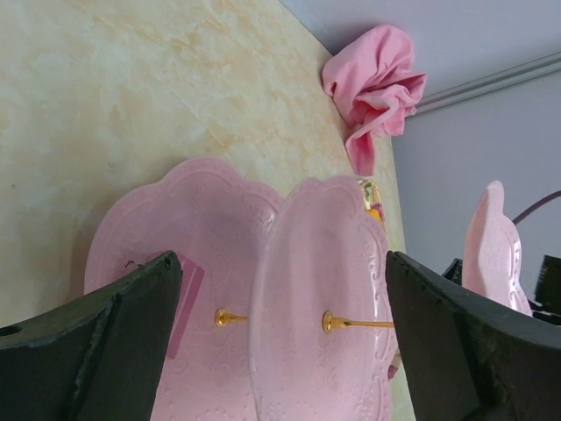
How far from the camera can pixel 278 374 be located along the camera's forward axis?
0.667 ft

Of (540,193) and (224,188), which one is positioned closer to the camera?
(224,188)

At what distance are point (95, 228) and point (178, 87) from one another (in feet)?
0.49

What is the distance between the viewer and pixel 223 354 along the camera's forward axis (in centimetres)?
30.9

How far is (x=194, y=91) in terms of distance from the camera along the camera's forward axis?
1.135ft

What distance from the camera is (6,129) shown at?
0.21 m

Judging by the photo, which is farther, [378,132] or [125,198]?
[378,132]

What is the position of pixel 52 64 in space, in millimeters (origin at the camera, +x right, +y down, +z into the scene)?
(-147, -94, 242)

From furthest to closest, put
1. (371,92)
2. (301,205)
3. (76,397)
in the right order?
1. (371,92)
2. (301,205)
3. (76,397)

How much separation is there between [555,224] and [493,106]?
269 millimetres

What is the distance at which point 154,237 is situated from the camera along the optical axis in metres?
0.28

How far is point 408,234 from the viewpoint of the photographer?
84.1 cm

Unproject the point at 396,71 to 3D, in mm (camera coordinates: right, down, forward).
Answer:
(200, -240, 649)

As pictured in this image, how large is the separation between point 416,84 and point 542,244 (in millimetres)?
382

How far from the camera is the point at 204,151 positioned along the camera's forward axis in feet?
1.12

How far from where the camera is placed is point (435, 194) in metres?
0.83

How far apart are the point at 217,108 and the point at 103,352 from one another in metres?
0.31

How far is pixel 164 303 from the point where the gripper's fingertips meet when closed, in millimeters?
47

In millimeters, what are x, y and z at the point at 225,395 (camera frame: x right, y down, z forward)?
(-44, 148, 302)

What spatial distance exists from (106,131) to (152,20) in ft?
0.39

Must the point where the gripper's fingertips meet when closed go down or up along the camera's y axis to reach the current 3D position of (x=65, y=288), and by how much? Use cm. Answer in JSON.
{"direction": "down", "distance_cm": 2.7}

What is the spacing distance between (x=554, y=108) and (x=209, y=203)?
73.4 centimetres

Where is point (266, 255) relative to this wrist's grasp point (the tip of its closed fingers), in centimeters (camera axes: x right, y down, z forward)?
(-0.9, 0.5, 5.4)

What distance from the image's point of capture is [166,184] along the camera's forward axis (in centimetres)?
28.1

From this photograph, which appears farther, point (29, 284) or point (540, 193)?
point (540, 193)

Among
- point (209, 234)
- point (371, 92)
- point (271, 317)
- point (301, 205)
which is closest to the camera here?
point (271, 317)

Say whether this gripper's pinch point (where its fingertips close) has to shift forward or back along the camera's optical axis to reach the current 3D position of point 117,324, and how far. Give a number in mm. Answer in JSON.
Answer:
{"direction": "back", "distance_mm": 58}
